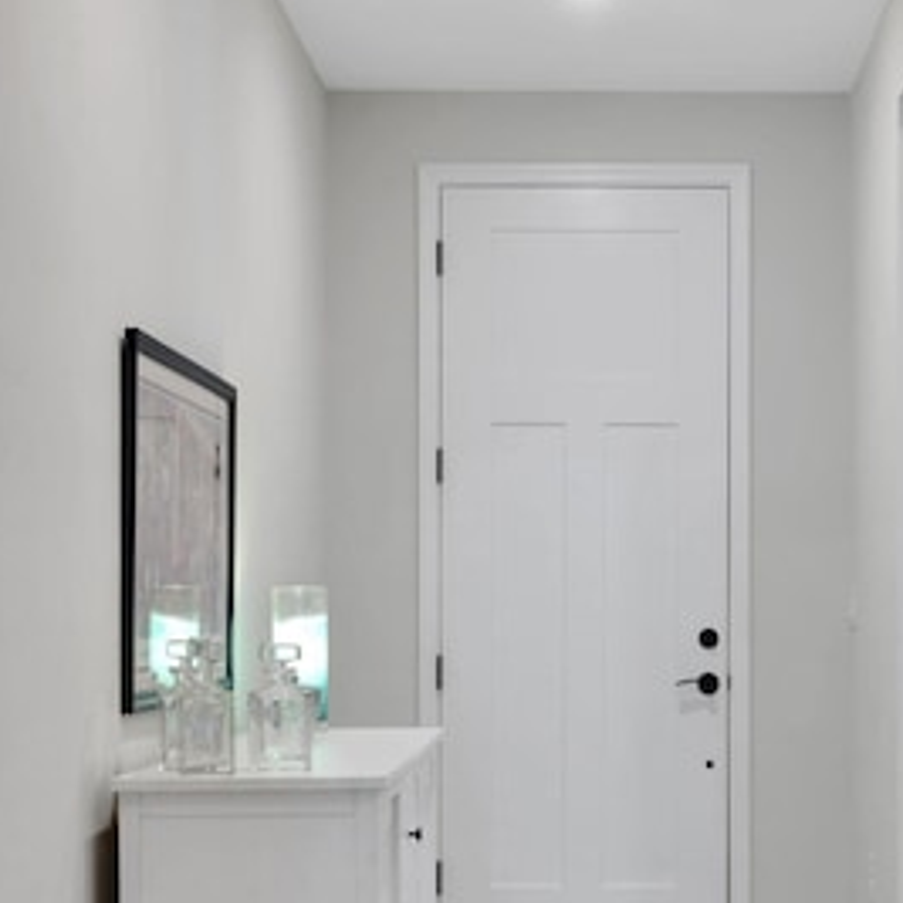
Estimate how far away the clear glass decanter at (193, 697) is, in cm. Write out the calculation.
Edge pixels: (196, 637), (196, 774)
Physical size ≈ 23.3 cm
Size in pixels = 774 - 637 = 137 px
Focal length ≈ 1640 px
Distance = focal length × physical size / size in pixels = 1640 × 23.3 / 137 = 278.9 cm
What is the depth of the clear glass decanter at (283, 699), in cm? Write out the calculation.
Edge pixels: (287, 643), (279, 771)
Physical size ≈ 23.1 cm
Size in pixels = √((287 - 279)² + (771 - 643)²) = 128 px
Distance = focal length × physical size / size in pixels = 1640 × 23.1 / 128 = 296.0 cm
